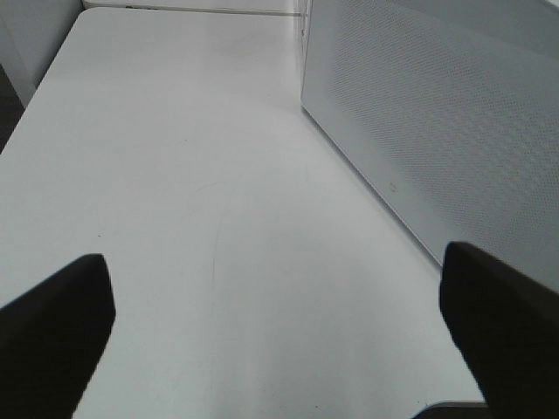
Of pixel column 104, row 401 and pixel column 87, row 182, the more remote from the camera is pixel column 87, row 182.
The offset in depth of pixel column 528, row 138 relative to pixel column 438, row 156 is -78 mm.
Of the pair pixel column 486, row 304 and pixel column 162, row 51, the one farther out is pixel column 162, row 51.
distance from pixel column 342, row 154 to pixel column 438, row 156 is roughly 159 mm
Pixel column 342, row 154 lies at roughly 506 mm from the camera.
